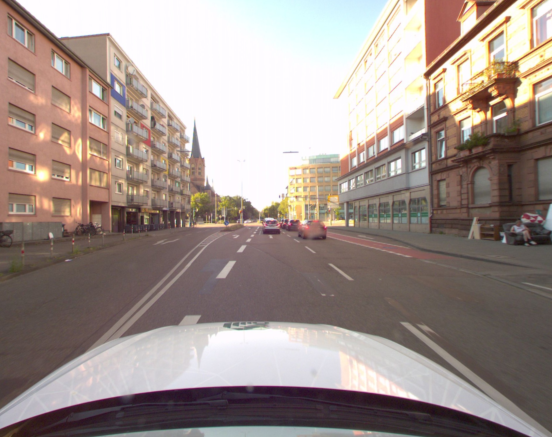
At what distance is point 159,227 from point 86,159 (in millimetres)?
16995

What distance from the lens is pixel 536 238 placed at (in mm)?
14021

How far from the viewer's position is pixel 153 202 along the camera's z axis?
38.8 metres

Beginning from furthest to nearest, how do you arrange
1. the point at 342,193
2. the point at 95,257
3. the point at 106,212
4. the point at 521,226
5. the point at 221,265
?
the point at 342,193
the point at 106,212
the point at 521,226
the point at 95,257
the point at 221,265

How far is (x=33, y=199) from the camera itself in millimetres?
17959

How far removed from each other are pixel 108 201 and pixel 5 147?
456 inches

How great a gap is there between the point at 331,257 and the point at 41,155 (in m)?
21.5

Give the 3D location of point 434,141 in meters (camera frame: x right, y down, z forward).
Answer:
(12.40, -6.11, 24.21)

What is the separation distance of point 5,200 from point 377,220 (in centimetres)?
3511

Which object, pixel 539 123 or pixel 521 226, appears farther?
pixel 539 123

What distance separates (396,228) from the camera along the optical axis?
101 ft

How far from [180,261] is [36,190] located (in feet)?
53.6

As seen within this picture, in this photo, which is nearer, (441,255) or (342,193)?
(441,255)

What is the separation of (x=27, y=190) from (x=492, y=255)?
2579 cm

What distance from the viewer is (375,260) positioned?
10.5 m

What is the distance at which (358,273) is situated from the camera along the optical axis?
794 centimetres

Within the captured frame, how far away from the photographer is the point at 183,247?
48.9 feet

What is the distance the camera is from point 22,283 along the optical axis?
22.5 feet

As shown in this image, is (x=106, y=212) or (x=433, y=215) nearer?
(x=433, y=215)

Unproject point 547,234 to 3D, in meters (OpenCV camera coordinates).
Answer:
(11.69, 0.69, 13.91)

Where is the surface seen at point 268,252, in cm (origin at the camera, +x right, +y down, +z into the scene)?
(-42, 145, 1227)

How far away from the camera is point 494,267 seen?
9.21 m

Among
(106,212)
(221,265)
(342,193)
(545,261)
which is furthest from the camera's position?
(342,193)
